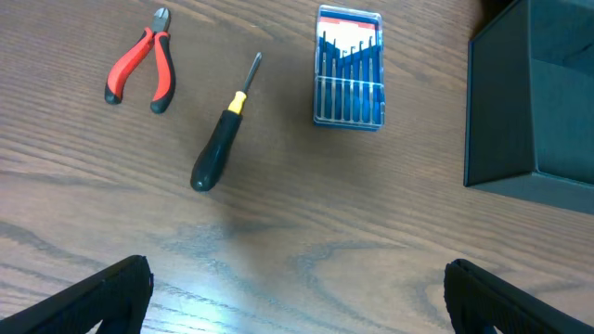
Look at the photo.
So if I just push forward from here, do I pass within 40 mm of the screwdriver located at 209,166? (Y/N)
N
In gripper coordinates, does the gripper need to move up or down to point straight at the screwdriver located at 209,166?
down
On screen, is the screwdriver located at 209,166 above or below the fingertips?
above
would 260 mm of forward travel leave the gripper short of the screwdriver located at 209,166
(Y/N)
N
